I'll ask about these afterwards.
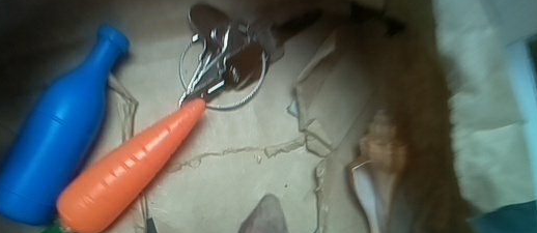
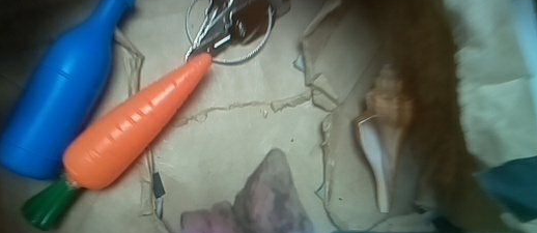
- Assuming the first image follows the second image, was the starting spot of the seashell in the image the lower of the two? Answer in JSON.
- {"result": "no"}
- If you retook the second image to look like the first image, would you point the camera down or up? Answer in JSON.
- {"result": "up"}
